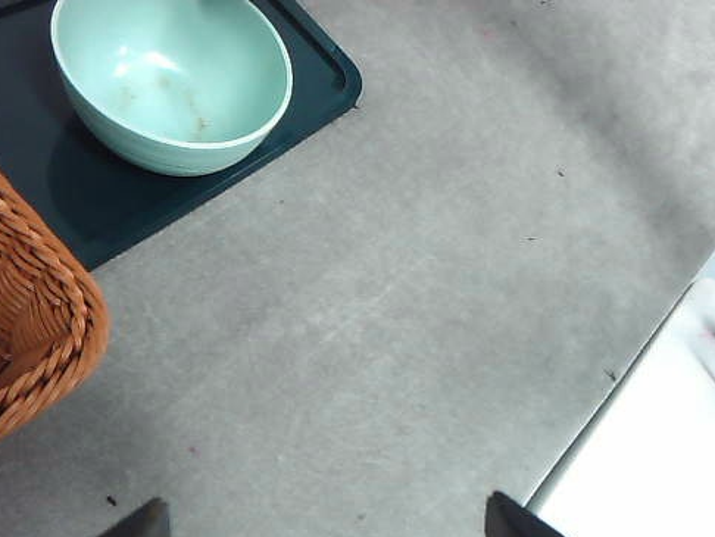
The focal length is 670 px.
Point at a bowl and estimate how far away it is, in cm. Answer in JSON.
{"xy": [180, 84], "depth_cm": 39.9}
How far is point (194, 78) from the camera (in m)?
0.400
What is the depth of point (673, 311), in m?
0.486
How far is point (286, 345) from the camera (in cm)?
36.5
